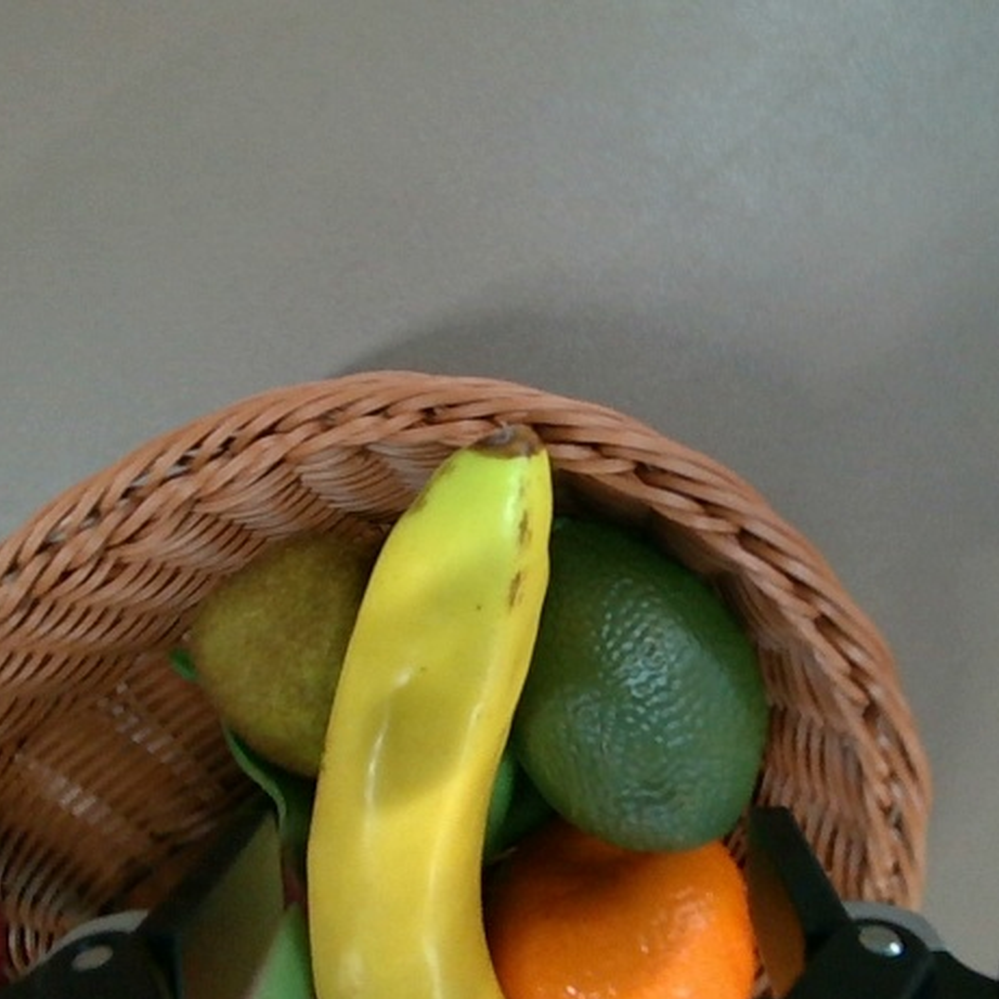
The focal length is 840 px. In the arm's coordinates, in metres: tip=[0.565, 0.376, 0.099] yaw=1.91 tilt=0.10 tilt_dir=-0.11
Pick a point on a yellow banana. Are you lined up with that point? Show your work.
Yellow banana: pixel (421, 759)
Going straight down, the gripper lands at: (527, 746)
Gap right in the picture ≈ -0.018 m
Gap up in the picture ≈ 0.011 m
Picture right, in the arm's axes = (cos(yaw), sin(yaw)) = (cos(1.91), sin(1.91)) = (-0.333, 0.943)
Picture up, in the arm's axes = (-sin(yaw), cos(yaw)) = (-0.943, -0.333)
Move = gap right × picture right + gap up × picture up = -0.018 × (-0.333, 0.943) + 0.011 × (-0.943, -0.333) = (-0.004, -0.021) m
Goal = tip + move = (0.565, 0.376) + (-0.004, -0.021) = (0.561, 0.355) m
Length of the move = √((-0.004)² + (-0.021)²) = 0.021 m
Lined up (within 0.02 m)? 0.021 ≥ 0.02, so no
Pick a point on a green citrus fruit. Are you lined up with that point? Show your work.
Green citrus fruit: pixel (638, 683)
Going straight down, the gripper lands at: (527, 746)
Gap right in the picture ≈ 0.026 m
Gap up in the picture ≈ 0.017 m
Picture right, in the arm's axes = (cos(yaw), sin(yaw)) = (cos(1.91), sin(1.91)) = (-0.333, 0.943)
Picture up, in the arm's axes = (-sin(yaw), cos(yaw)) = (-0.943, -0.333)
Move = gap right × picture right + gap up × picture up = 0.026 × (-0.333, 0.943) + 0.017 × (-0.943, -0.333) = (-0.025, 0.019) m
Goal = tip + move = (0.565, 0.376) + (-0.025, 0.019) = (0.540, 0.395) m
Length of the move = √((-0.025)² + 0.019²) = 0.031 m
Lined up (within 0.02 m)? 0.031 ≥ 0.02, so no
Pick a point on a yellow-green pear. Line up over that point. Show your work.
Yellow-green pear: pixel (284, 651)
Going straight down, the gripper lands at: (527, 746)
Gap right in the picture ≈ -0.057 m
Gap up in the picture ≈ 0.022 m
Picture right, in the arm's axes = (cos(yaw), sin(yaw)) = (cos(1.91), sin(1.91)) = (-0.333, 0.943)
Picture up, in the arm's axes = (-sin(yaw), cos(yaw)) = (-0.943, -0.333)
Move = gap right × picture right + gap up × picture up = -0.057 × (-0.333, 0.943) + 0.022 × (-0.943, -0.333) = (-0.002, -0.061) m
Goal = tip + move = (0.565, 0.376) + (-0.002, -0.061) = (0.563, 0.315) m
Length of the move = √((-0.002)² + (-0.061)²) = 0.061 m
Lined up before moving (within 0.02 m)? 0.061 ≥ 0.02, so no
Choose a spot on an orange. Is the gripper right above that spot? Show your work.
Orange: pixel (629, 941)
Going straight down, the gripper lands at: (527, 746)
Gap right in the picture ≈ 0.024 m
Gap up in the picture ≈ -0.051 m
Picture right, in the arm's axes = (cos(yaw), sin(yaw)) = (cos(1.91), sin(1.91)) = (-0.333, 0.943)
Picture up, in the arm's axes = (-sin(yaw), cos(yaw)) = (-0.943, -0.333)
Move = gap right × picture right + gap up × picture up = 0.024 × (-0.333, 0.943) + (-0.051) × (-0.943, -0.333) = (0.040, 0.040) m
Goal = tip + move = (0.565, 0.376) + (0.040, 0.040) = (0.605, 0.416) m
Length of the move = √(0.040² + 0.040²) = 0.057 m
Lined up (within 0.02 m)? 0.057 ≥ 0.02, so no
